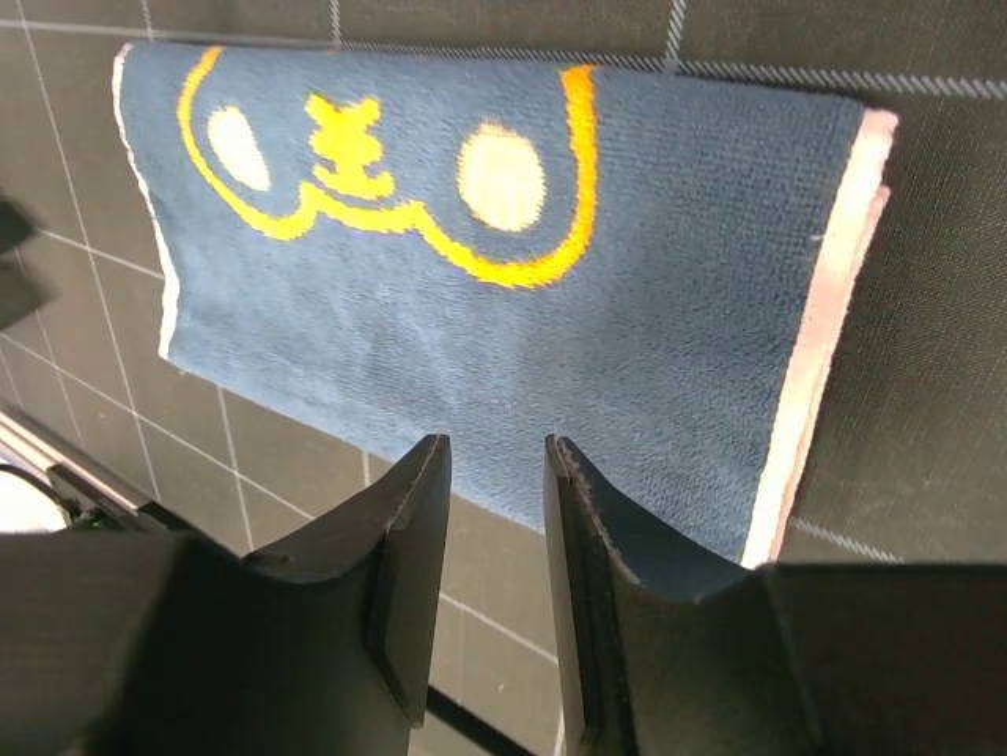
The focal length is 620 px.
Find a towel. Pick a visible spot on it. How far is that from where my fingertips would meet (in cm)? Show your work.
Where the fingertips would meet: pixel (494, 451), depth ≈ 14.9 cm
Towel: pixel (497, 255), depth ≈ 16.1 cm
Forward = object depth − fingertip depth = 16.1 − 14.9 = 1.2 cm
Right of the fingertips ≈ 0.1 cm
Down from the fingertips ≈ -5.0 cm
Total distance = √(forward² + right² + down²) = √(1.2² + 0.1² + (-5.0)²) = 5.1 cm
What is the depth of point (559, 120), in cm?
13.6
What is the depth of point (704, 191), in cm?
12.7
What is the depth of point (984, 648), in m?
0.031
